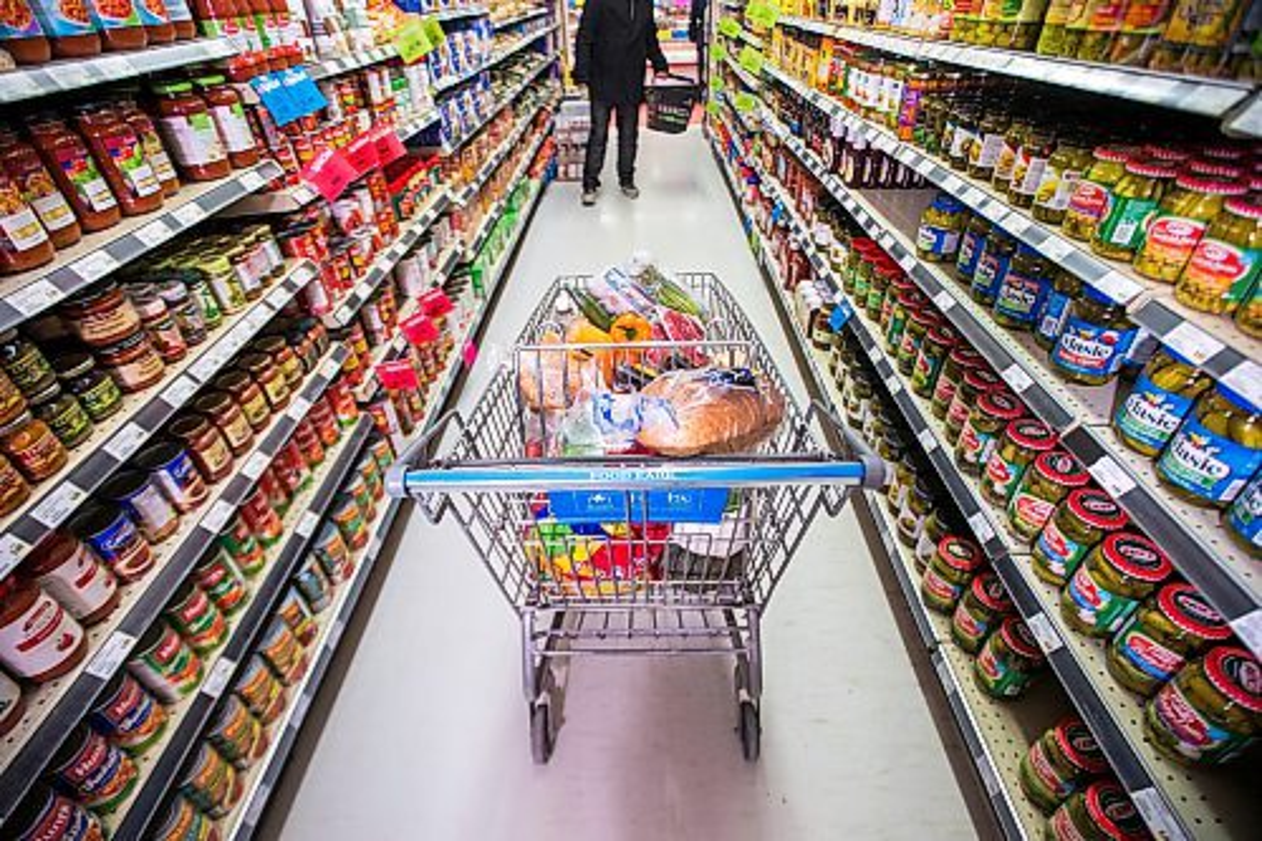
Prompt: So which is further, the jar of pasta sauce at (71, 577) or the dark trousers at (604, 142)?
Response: the dark trousers

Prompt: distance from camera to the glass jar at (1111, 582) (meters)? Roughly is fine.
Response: roughly 1.00 meters

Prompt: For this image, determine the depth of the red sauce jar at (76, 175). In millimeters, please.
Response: roughly 1019 millimeters

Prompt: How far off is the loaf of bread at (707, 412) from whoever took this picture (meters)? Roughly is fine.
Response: roughly 0.99 meters

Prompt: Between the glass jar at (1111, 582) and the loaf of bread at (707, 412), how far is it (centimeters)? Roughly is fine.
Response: roughly 56 centimeters

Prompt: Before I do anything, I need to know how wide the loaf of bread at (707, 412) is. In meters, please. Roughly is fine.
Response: roughly 0.11 meters

